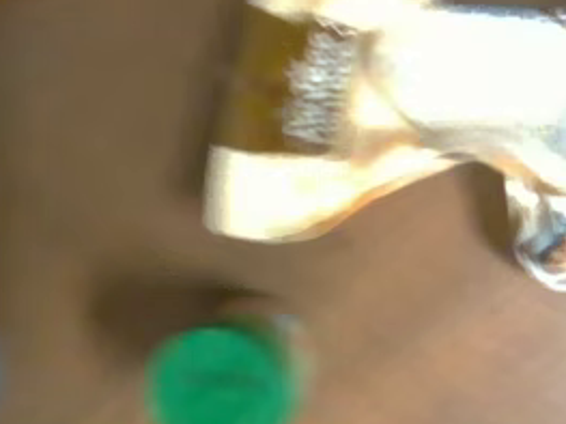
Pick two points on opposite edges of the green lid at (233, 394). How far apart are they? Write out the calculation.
True size ≈ 6.7 cm
Edges: (151, 394), (295, 394)
Apparent size = 295 − 151 = 144 px
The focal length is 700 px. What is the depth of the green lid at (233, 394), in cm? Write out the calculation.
Distance from the camera = focal length × true size ÷ apparent size = 700 × 6.7 ÷ 144 = 32.6 cm
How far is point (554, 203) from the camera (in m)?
0.31
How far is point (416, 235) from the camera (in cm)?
36.3
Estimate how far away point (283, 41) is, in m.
0.34
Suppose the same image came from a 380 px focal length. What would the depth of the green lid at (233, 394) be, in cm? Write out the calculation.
Distance from the camera = focal length × true size ÷ apparent size = 380 × 6.7 ÷ 144 = 17.7 cm
